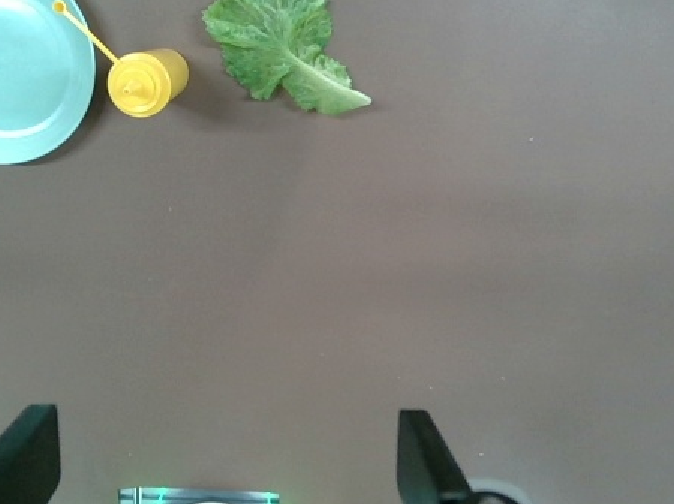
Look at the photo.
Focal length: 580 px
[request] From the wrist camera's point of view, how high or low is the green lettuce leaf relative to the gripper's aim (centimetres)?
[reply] 19.1cm up
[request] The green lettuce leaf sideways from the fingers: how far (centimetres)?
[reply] 1.3cm to the right
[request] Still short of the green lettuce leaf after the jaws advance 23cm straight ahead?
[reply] yes
